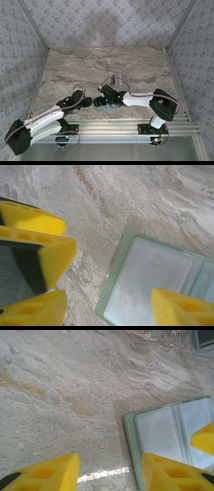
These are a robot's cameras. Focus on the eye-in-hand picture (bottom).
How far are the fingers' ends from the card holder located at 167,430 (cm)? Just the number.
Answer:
11
